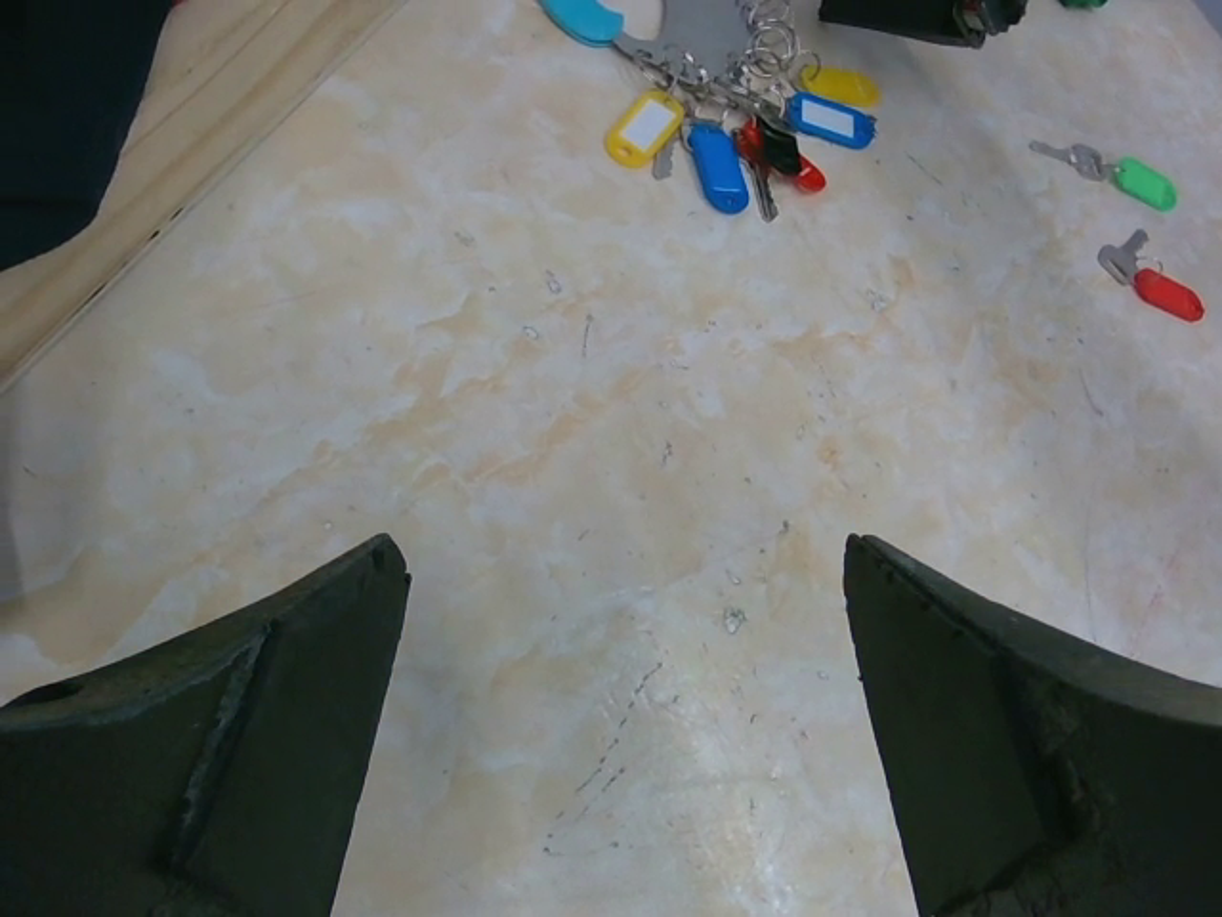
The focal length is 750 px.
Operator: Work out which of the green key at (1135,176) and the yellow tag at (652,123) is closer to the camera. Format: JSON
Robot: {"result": "yellow tag"}
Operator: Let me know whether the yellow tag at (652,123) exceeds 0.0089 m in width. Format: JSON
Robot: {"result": true}
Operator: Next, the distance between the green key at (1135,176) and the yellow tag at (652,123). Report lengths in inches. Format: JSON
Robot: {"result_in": 12.3}
